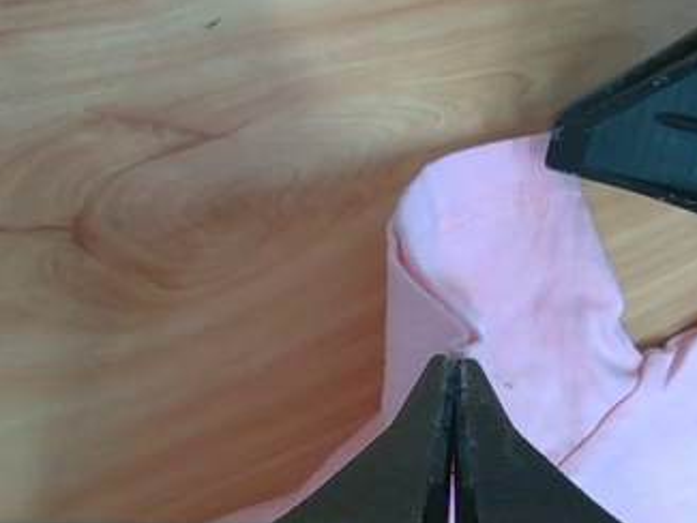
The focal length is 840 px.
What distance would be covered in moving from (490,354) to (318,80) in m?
0.10

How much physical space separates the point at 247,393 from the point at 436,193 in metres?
0.08

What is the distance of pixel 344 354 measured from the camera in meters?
0.26

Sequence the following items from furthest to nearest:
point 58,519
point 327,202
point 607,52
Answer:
point 607,52 → point 327,202 → point 58,519

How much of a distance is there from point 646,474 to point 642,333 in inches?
2.17

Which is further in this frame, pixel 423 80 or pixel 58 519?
pixel 423 80

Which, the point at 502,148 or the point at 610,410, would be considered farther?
the point at 610,410

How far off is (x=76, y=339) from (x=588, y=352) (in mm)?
165

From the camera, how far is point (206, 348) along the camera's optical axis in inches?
9.61

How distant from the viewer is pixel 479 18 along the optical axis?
0.884 ft

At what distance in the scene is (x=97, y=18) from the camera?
0.746ft

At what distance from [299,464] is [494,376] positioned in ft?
0.23

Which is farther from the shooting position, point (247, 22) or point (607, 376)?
point (607, 376)

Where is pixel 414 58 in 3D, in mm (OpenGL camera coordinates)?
(21, 63, -262)

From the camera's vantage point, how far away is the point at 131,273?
23.5 centimetres

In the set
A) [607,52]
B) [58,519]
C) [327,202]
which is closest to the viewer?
[58,519]

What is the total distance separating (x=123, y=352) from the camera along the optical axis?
0.24m

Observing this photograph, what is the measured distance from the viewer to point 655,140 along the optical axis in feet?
0.78

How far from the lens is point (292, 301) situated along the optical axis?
0.829 ft

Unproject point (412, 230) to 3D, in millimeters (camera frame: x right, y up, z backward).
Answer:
(20, 10, -260)

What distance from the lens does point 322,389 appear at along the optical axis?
0.26 meters

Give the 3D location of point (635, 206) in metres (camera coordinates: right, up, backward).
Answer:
(0.106, 0.020, -0.300)

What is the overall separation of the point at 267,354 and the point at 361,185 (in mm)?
58
